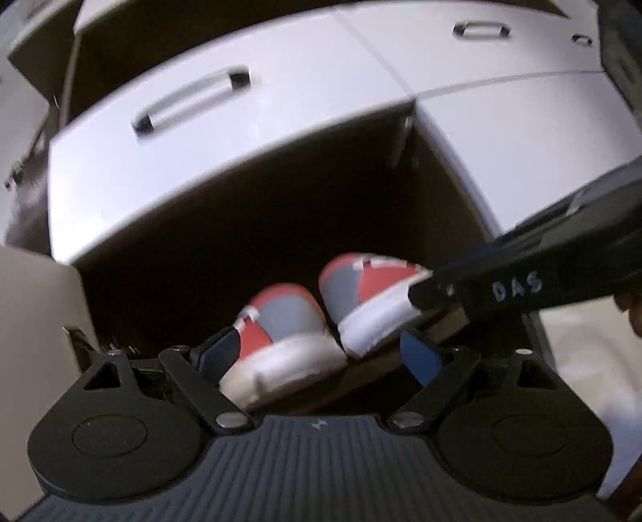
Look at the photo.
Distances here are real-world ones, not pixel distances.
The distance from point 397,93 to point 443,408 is 14.9 in.
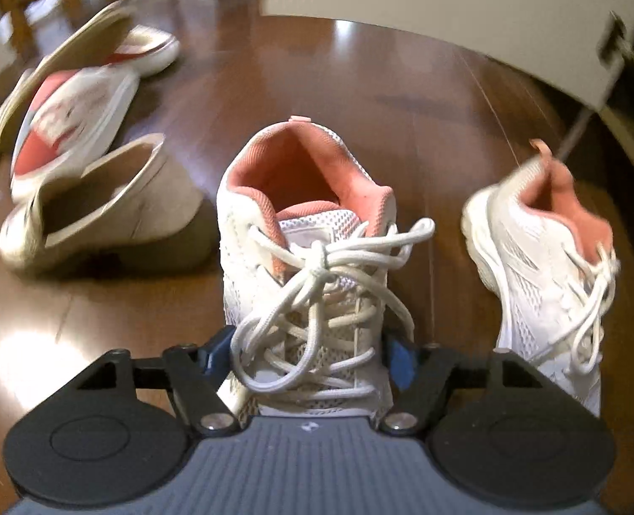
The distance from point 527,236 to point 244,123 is 11.4 in.
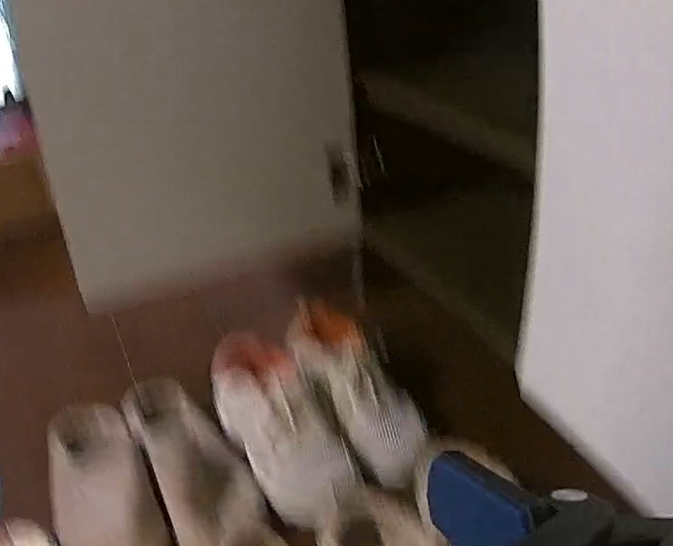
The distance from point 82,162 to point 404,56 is 15.5 in.
